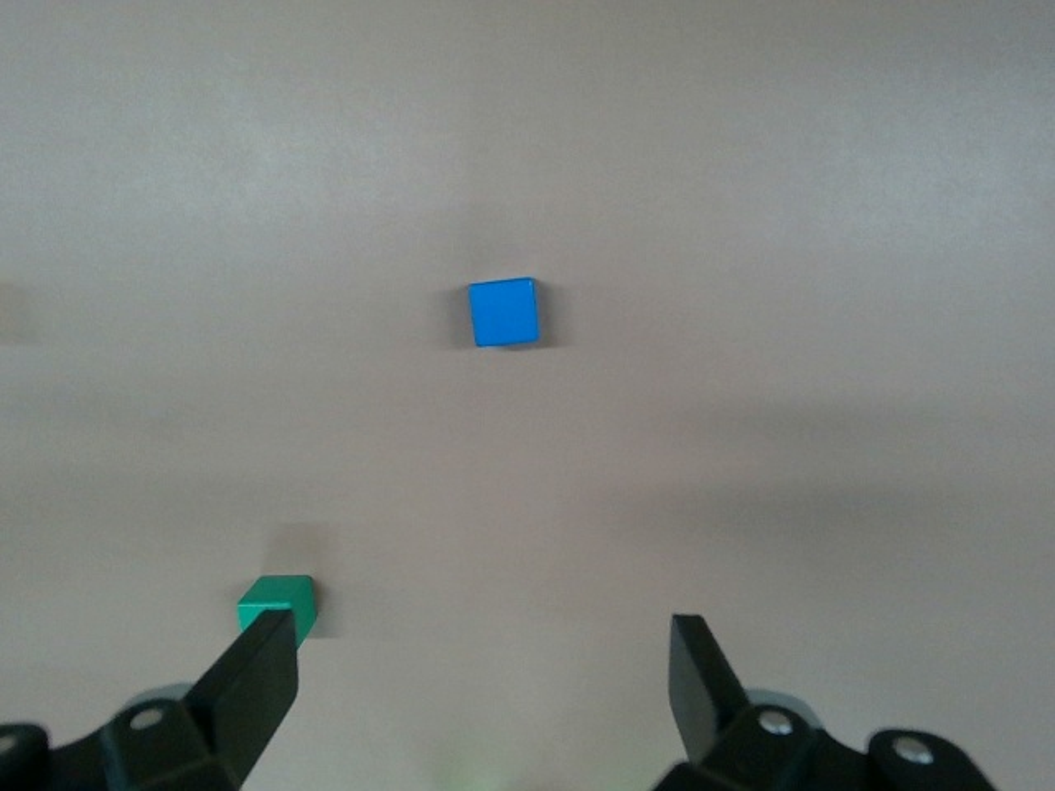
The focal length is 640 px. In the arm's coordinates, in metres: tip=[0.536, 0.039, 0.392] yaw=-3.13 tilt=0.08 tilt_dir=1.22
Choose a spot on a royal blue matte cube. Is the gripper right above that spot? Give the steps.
Royal blue matte cube: at (503, 305)
Where the gripper would land: (526, 382)
Error right in the picture ~ -0.015 m
Error up in the picture ~ 0.067 m
Picture right, in the arm's axes = (cos(yaw), sin(yaw)) = (cos(-3.13), sin(-3.13)) = (-1.000, -0.012)
Picture up, in the arm's axes = (-sin(yaw), cos(yaw)) = (0.012, -1.000)
Move = error right * picture right + error up * picture up = -0.015 * (-1.000, -0.012) + 0.067 * (0.012, -1.000) = (0.016, -0.067) m
Goal = tip + move = (0.536, 0.039) + (0.016, -0.067) = (0.552, -0.028) m
Distance to move = sqrt(0.016**2 + (-0.067)**2) = 0.069 m
Lined up (within 0.02 m)? 0.069 >= 0.02, so no
